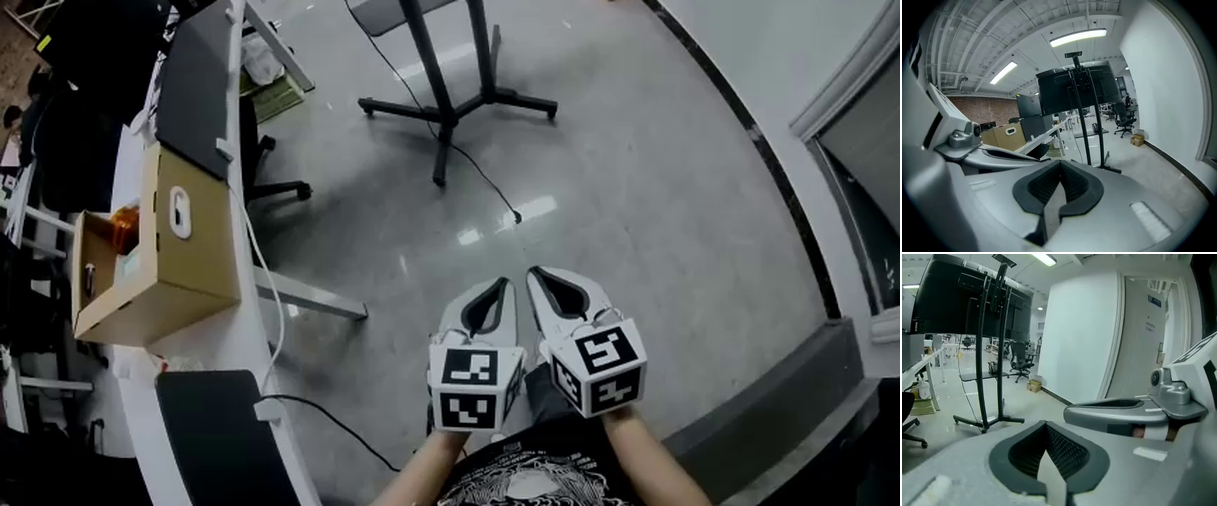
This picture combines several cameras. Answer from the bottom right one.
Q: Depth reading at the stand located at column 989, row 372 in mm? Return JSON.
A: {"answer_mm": 833}
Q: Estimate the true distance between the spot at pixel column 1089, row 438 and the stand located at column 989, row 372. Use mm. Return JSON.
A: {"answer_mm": 1052}
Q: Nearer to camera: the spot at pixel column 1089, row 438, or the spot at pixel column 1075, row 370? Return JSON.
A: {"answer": "spot at pixel column 1089, row 438"}
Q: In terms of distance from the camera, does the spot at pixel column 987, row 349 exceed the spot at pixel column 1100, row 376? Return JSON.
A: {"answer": true}
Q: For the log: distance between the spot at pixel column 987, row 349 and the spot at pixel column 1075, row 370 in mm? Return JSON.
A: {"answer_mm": 4751}
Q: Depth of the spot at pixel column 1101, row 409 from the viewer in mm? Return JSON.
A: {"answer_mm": 91}
